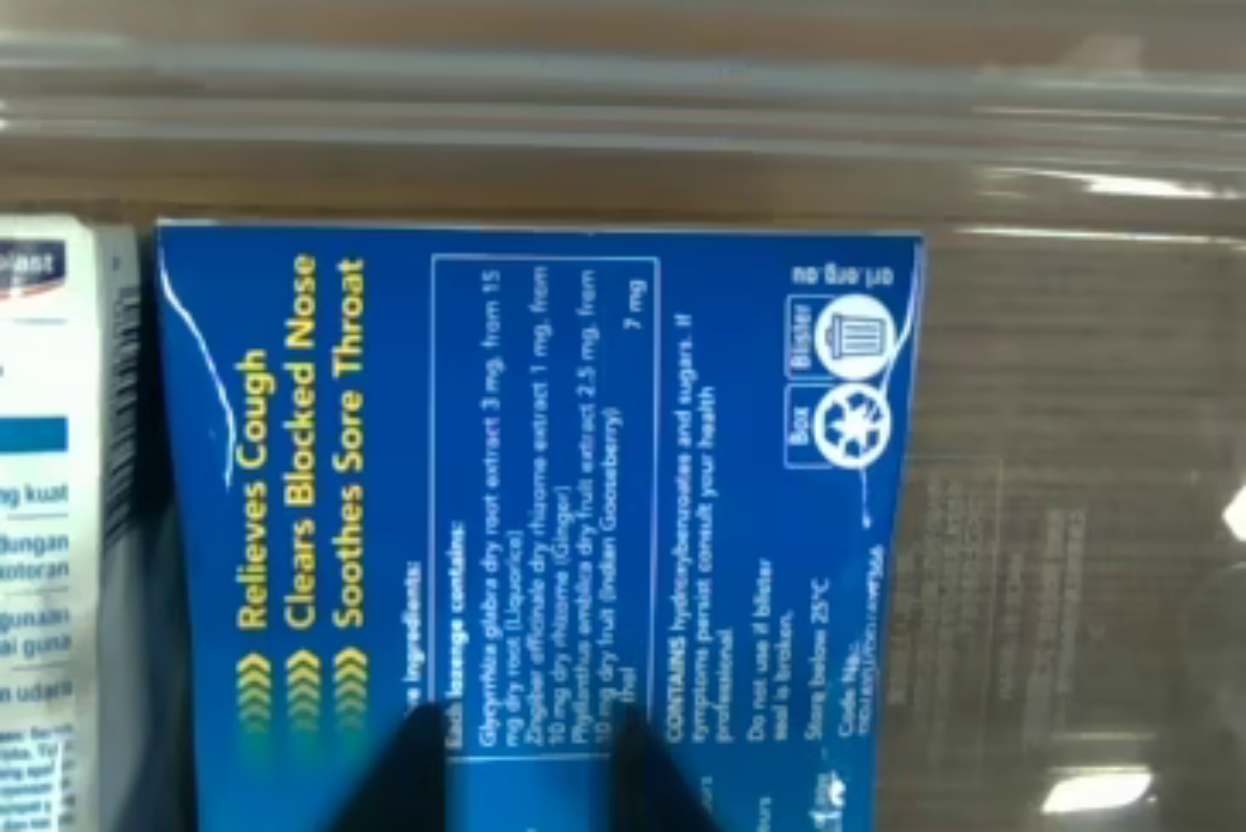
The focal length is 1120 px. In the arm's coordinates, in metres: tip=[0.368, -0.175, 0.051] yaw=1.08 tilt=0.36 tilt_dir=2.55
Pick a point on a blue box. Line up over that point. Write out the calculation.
Blue box: pixel (539, 436)
Spot straight below the gripper: (521, 662)
Offset right in the picture ≈ 0.002 m
Offset up in the picture ≈ 0.024 m
Picture right, in the arm's axes = (cos(yaw), sin(yaw)) = (cos(1.08), sin(1.08)) = (0.471, 0.882)
Picture up, in the arm's axes = (-sin(yaw), cos(yaw)) = (-0.882, 0.471)
Move = offset right · picture right + offset up · picture up = 0.002 · (0.471, 0.882) + 0.024 · (-0.882, 0.471) = (-0.020, 0.013) m
New position = tip + move = (0.368, -0.175) + (-0.020, 0.013) = (0.348, -0.162) m
Length of the move = √((-0.020)² + 0.013²) = 0.024 m
Lined up already (within 0.02 m)? 0.024 ≥ 0.02, so no
